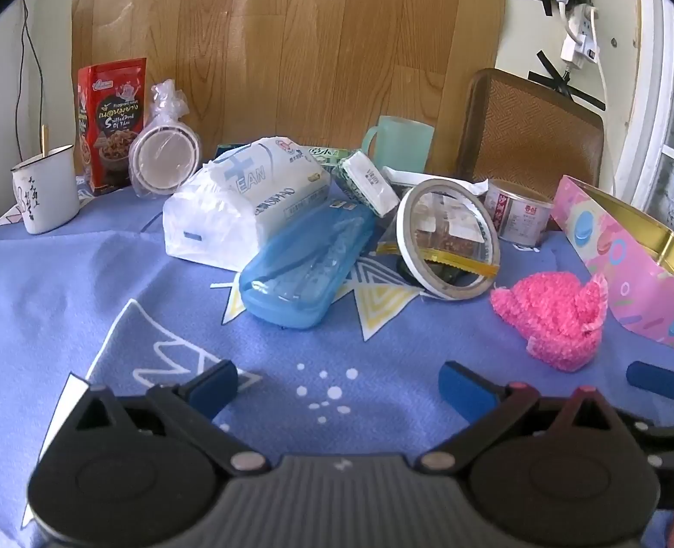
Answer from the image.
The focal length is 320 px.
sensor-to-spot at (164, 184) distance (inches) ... 13.3
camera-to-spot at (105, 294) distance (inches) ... 6.8
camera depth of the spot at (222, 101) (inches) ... 17.2
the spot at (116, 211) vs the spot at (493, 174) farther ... spot at (493, 174)
